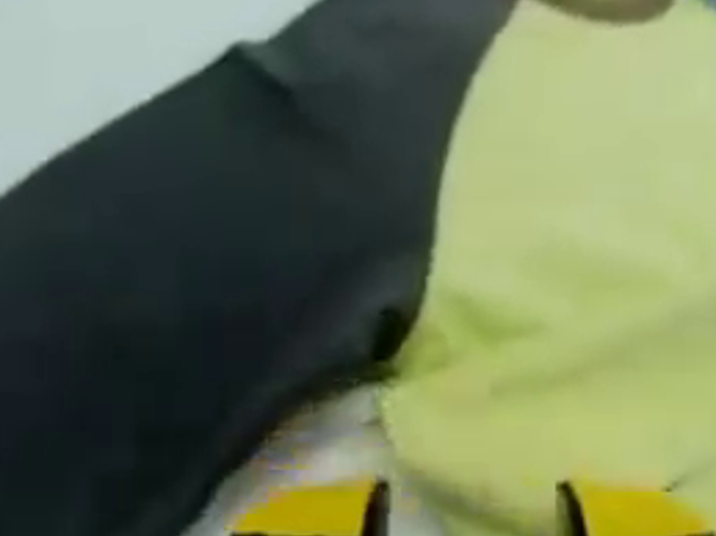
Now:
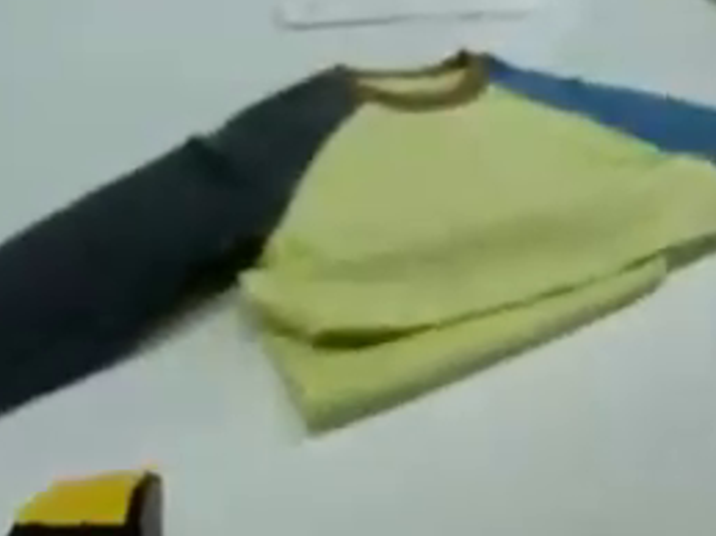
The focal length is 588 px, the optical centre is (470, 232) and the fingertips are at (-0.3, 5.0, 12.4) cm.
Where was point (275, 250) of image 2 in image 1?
[427, 323]
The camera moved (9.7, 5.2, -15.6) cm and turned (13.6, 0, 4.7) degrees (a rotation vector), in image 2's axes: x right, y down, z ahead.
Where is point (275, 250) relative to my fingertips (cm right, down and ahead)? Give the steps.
In image 1: (427, 323)
Lens distortion: small
Corrected for the turn = (427, 323) rotated by (-13.6, 0, -4.7) degrees = (438, 478)
Disparity in y = 478 - 250 = 228 px
Pixels from centre = 478 - 232 = 246 px
Depth = (focal length * move down - pixels from centre * move ahead) / disparity = (588 * 5.2 - 246 * (-15.6)) / 228 = (3057.6 - (-3837.6)) / 228 = 6895.2 / 228 = 30.2 cm
Right of the camera ≈ -10.5 cm
Down from the camera ≈ 0.9 cm
Offset = (right, down, depth) - fingertips = (-10.5, 0.9, 30.2) - (-0.3, 5.0, 12.4) = (-10.2, -4.1, 17.8) cm
Between the fingers? no
